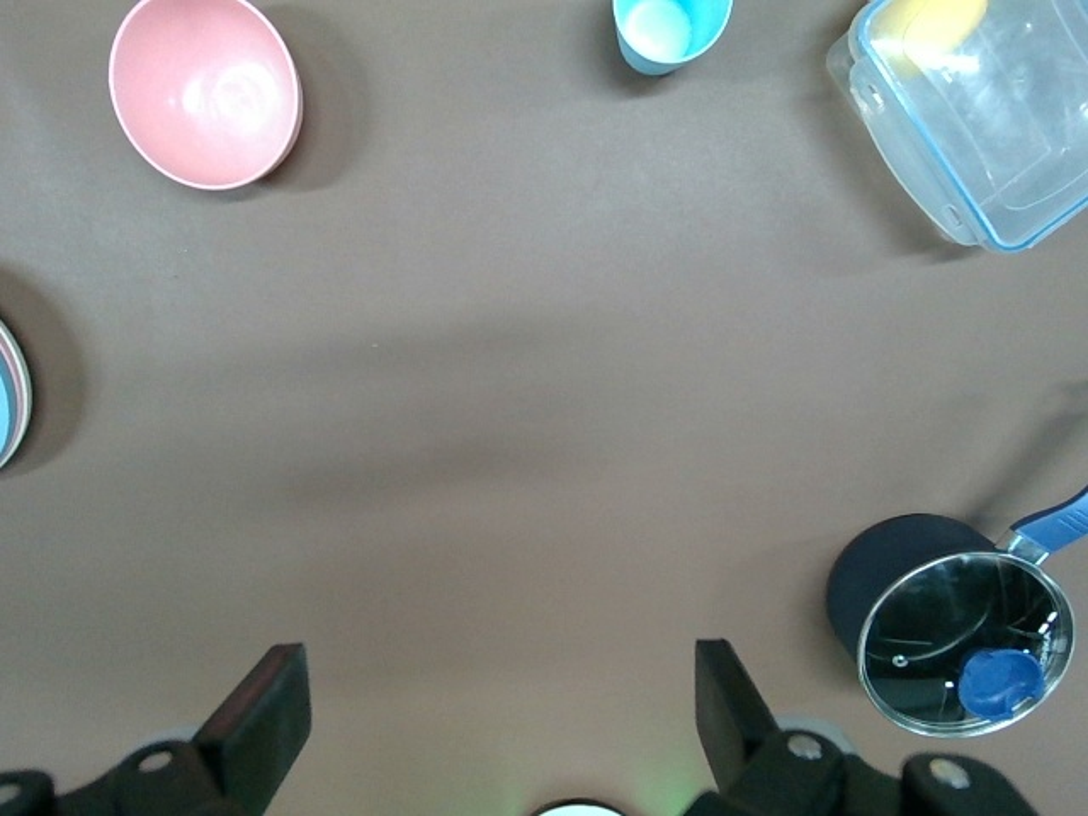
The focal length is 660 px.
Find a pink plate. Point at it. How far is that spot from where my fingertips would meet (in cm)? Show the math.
Where the fingertips would meet: at (504, 650), depth ≈ 16.4 cm
Pink plate: at (206, 92), depth ≈ 50.9 cm
Forward = object depth - fingertip depth = 50.9 - 16.4 = 34.5 cm
Right of the fingertips ≈ -25.6 cm
Down from the fingertips ≈ -30.8 cm
Straight-line distance = √(forward² + right² + down²) = √(34.5² + (-25.6)² + (-30.8)²) = 52.9 cm
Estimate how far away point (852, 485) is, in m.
0.587
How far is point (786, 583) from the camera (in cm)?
61.3
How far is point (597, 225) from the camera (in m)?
0.538
